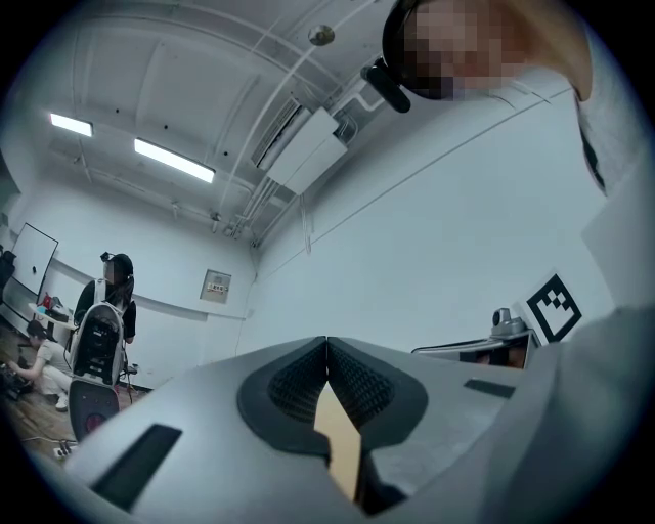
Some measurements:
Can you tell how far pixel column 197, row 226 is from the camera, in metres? Around 2.464 m.
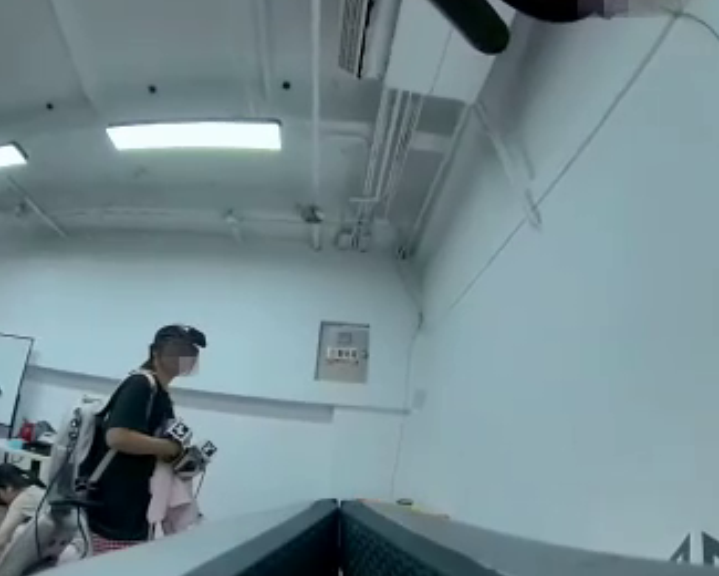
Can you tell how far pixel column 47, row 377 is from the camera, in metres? Around 2.492 m.
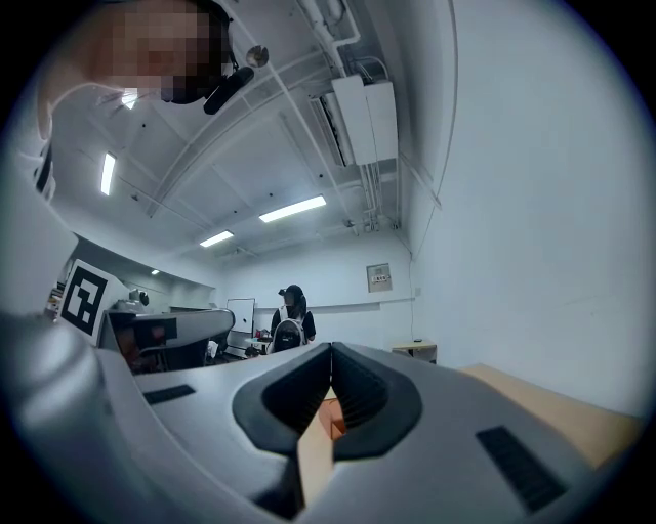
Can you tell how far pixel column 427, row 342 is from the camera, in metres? Around 1.955 m.
